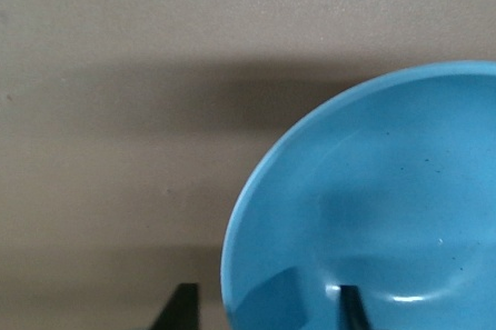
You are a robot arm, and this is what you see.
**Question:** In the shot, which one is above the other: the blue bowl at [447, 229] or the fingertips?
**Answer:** the blue bowl at [447, 229]

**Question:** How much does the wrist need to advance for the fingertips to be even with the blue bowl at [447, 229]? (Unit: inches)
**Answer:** 0.3

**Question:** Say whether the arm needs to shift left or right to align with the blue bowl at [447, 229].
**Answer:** right

